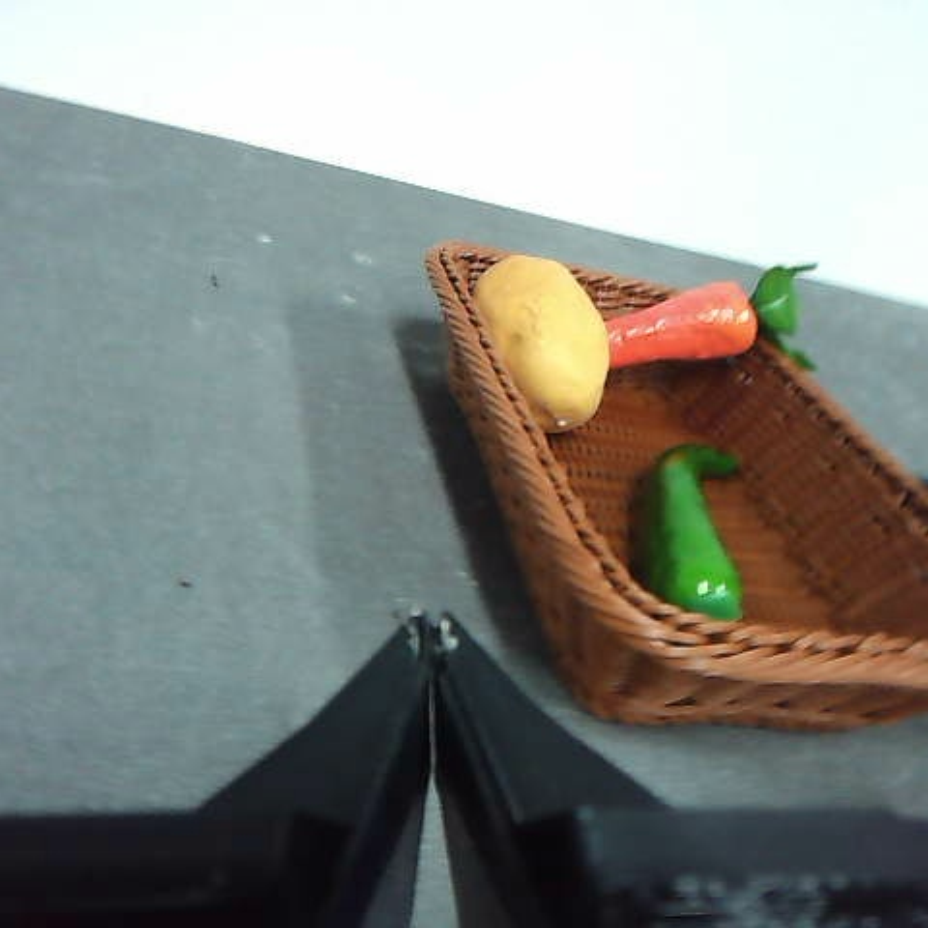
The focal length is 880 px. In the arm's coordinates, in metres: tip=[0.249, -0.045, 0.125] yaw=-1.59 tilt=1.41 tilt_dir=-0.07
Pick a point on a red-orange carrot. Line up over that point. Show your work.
Red-orange carrot: pixel (683, 327)
Going straight down, the gripper lands: below the picture
Gap right in the picture ≈ 0.147 m
Gap up in the picture ≈ 0.328 m
Picture right, in the arm's axes = (cos(yaw), sin(yaw)) = (cos(-1.59), sin(-1.59)) = (-0.019, -1.000)
Picture up, in the arm's axes = (-sin(yaw), cos(yaw)) = (1.000, -0.019)
Move = gap right × picture right + gap up × picture up = 0.147 × (-0.019, -1.000) + 0.328 × (1.000, -0.019) = (0.325, -0.153) m
New position = tip + move = (0.249, -0.045) + (0.325, -0.153) = (0.574, -0.198) m
Distance to move = √(0.325² + (-0.153)²) = 0.359 m
Already lined up (within 0.02 m)? 0.359 ≥ 0.02, so no
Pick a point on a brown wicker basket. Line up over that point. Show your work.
Brown wicker basket: pixel (571, 580)
Going straight down, the gripper lands: below the picture
Gap right in the picture ≈ 0.059 m
Gap up in the picture ≈ 0.102 m
Picture right, in the arm's axes = (cos(yaw), sin(yaw)) = (cos(-1.59), sin(-1.59)) = (-0.019, -1.000)
Picture up, in the arm's axes = (-sin(yaw), cos(yaw)) = (1.000, -0.019)
Move = gap right × picture right + gap up × picture up = 0.059 × (-0.019, -1.000) + 0.102 × (1.000, -0.019) = (0.101, -0.061) m
New position = tip + move = (0.249, -0.045) + (0.101, -0.061) = (0.350, -0.106) m
Distance to move = √(0.101² + (-0.061)²) = 0.118 m
Already lined up (within 0.02 m)? 0.118 ≥ 0.02, so no
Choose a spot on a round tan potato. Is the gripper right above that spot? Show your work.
Round tan potato: pixel (544, 339)
Going straight down, the gripper lands: below the picture
Gap right in the picture ≈ 0.064 m
Gap up in the picture ≈ 0.261 m
Picture right, in the arm's axes = (cos(yaw), sin(yaw)) = (cos(-1.59), sin(-1.59)) = (-0.019, -1.000)
Picture up, in the arm's axes = (-sin(yaw), cos(yaw)) = (1.000, -0.019)
Move = gap right × picture right + gap up × picture up = 0.064 × (-0.019, -1.000) + 0.261 × (1.000, -0.019) = (0.260, -0.069) m
New position = tip + move = (0.249, -0.045) + (0.260, -0.069) = (0.509, -0.114) m
Distance to move = √(0.260² + (-0.069)²) = 0.269 m
Lined up (within 0.02 m)? 0.269 ≥ 0.02, so no
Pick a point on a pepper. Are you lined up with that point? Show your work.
Pepper: pixel (687, 536)
Going straight down, the gripper lands: below the picture
Gap right in the picture ≈ 0.120 m
Gap up in the picture ≈ 0.169 m
Picture right, in the arm's axes = (cos(yaw), sin(yaw)) = (cos(-1.59), sin(-1.59)) = (-0.019, -1.000)
Picture up, in the arm's axes = (-sin(yaw), cos(yaw)) = (1.000, -0.019)
Move = gap right × picture right + gap up × picture up = 0.120 × (-0.019, -1.000) + 0.169 × (1.000, -0.019) = (0.167, -0.123) m
New position = tip + move = (0.249, -0.045) + (0.167, -0.123) = (0.416, -0.168) m
Distance to move = √(0.167² + (-0.123)²) = 0.207 m
Lined up (within 0.02 m)? 0.207 ≥ 0.02, so no
